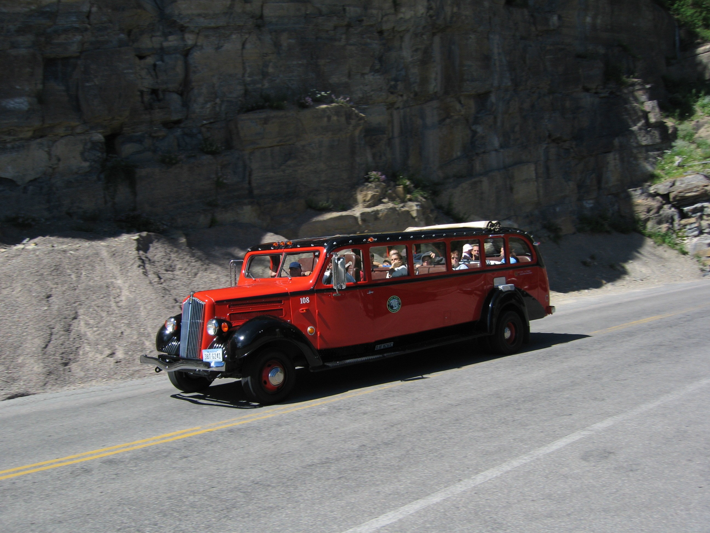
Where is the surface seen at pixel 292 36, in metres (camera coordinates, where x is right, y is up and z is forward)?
(-2.29, 8.49, 21.86)

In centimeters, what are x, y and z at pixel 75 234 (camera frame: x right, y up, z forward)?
(-749, 86, 1584)

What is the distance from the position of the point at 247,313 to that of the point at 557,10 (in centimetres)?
2899

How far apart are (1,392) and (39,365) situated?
3.18 feet

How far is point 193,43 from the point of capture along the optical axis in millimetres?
20266

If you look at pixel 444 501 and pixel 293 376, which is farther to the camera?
pixel 293 376

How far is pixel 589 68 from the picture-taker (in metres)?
30.7

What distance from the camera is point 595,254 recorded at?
1031 inches

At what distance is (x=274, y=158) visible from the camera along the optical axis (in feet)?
66.8

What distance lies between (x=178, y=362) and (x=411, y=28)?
67.1 feet

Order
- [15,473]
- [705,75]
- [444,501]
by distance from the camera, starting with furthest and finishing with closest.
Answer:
[705,75] > [15,473] > [444,501]

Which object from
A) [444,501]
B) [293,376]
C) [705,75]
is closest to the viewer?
[444,501]

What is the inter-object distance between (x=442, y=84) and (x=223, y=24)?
9230mm

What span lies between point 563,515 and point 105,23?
1972 centimetres

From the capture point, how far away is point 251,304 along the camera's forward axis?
7.82 metres

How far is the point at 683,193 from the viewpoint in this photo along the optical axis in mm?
28922

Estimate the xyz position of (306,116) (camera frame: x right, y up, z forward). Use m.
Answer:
(-1.72, 5.30, 20.92)

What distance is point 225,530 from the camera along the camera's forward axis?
4121 mm

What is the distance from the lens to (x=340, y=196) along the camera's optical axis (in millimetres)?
21375

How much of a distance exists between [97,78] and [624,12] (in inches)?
1140

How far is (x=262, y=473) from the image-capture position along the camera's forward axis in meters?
5.18

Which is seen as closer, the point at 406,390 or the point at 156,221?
the point at 406,390
